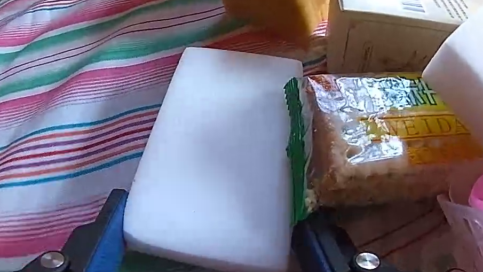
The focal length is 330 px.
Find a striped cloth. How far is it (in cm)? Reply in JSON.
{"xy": [27, 103], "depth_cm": 19.2}
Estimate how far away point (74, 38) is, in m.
0.23
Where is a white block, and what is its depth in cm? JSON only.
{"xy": [211, 192], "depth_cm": 11.2}
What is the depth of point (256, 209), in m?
0.11
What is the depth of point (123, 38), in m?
0.22
